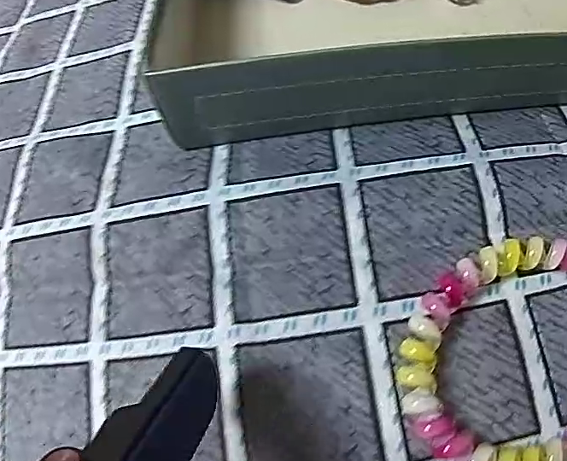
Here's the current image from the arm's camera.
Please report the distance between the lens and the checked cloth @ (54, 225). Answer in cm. Approximately 16.6 centimetres
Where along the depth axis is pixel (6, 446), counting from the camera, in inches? Approximately 5.2 inches
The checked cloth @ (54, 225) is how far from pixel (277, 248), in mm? Approximately 79 millimetres
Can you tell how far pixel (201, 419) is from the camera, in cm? Approximately 10.9 centimetres
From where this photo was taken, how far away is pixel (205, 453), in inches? Approximately 4.9 inches
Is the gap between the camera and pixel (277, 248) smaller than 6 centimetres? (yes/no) No
